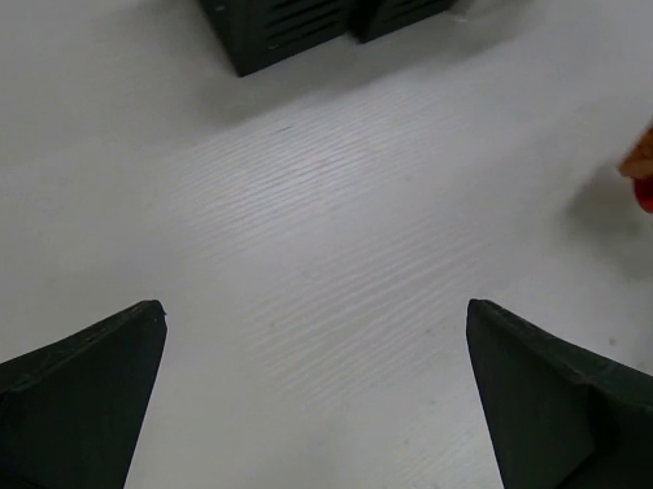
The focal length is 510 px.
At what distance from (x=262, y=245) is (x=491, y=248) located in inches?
5.74

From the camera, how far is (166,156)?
0.285 m

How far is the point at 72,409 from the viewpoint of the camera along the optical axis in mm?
99

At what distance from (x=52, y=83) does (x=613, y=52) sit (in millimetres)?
385

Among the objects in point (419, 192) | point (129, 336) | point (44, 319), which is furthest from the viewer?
point (419, 192)

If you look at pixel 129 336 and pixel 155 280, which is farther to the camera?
pixel 155 280

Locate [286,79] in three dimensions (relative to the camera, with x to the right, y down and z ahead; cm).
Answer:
(-2.4, -10.0, 31.1)

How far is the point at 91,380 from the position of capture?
0.350ft

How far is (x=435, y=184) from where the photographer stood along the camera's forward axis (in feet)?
1.058

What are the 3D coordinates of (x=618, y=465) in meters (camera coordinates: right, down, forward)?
(0.042, 0.032, 0.071)

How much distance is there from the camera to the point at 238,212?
288mm

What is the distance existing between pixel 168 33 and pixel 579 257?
0.297 meters

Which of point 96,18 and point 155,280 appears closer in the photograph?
point 155,280

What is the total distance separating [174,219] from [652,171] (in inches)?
10.71

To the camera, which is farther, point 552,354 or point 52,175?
point 52,175

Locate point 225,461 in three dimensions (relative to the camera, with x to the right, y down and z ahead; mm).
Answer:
(-53, 113, 261)

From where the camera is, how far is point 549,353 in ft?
0.325

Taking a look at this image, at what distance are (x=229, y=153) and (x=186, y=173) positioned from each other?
0.088 ft

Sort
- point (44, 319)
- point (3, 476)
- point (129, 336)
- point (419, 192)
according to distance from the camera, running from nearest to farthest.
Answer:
point (3, 476)
point (129, 336)
point (44, 319)
point (419, 192)

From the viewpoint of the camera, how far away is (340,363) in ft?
0.937

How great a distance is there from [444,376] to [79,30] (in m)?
0.289

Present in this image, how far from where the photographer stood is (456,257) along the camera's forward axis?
316 mm

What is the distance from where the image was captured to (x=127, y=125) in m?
0.283
